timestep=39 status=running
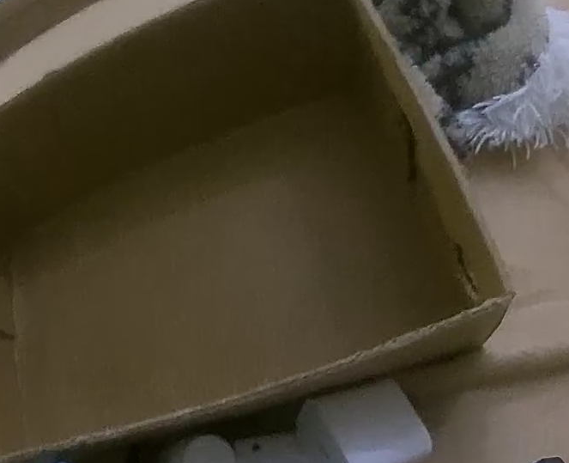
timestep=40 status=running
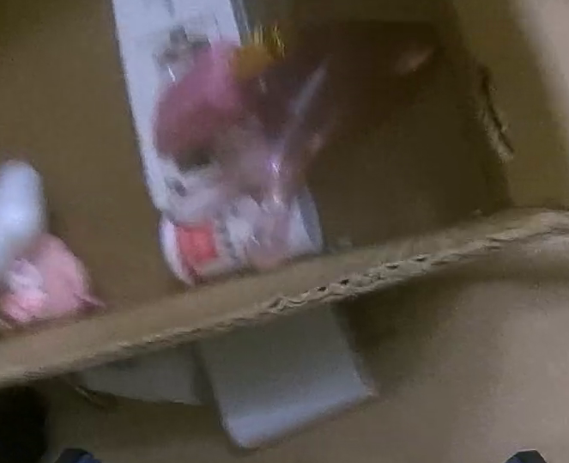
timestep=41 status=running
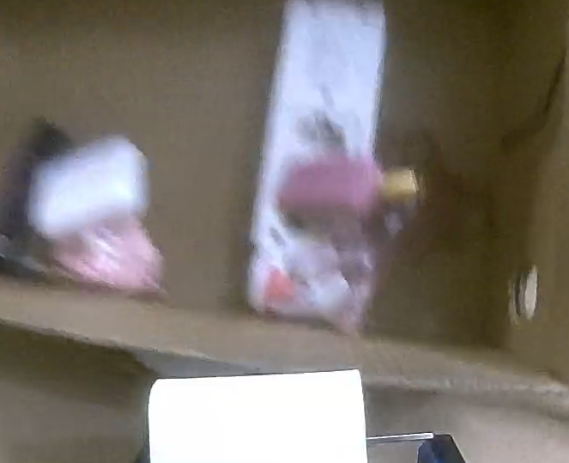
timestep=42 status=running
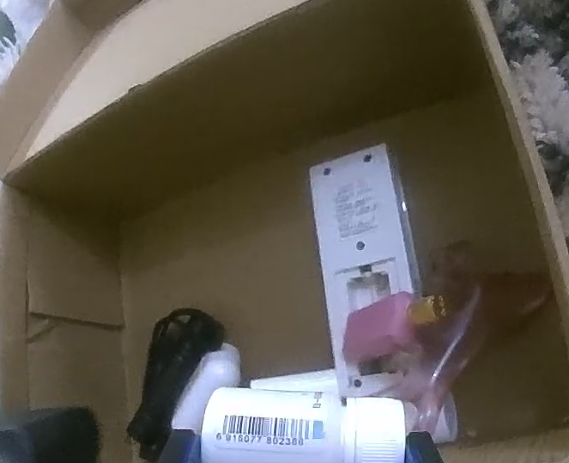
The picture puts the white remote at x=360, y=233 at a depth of 252 mm.
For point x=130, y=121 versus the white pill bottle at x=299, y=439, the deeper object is point x=130, y=121.
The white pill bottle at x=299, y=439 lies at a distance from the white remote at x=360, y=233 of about 155 mm.
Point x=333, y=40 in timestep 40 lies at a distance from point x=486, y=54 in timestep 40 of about 72 mm.
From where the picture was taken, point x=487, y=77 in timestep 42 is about 246 mm away.
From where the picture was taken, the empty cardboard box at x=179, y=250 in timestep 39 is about 306 mm away.
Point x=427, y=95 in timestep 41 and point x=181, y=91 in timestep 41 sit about 122 mm from each other.
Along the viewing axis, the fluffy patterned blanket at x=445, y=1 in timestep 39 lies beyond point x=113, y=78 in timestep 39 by 75 mm.
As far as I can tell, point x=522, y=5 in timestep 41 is 232 mm from the camera.
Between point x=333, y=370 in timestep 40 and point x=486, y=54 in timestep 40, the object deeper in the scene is point x=333, y=370 in timestep 40.
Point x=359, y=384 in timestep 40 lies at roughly 139 mm from the camera.
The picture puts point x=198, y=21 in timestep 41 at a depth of 263 mm.
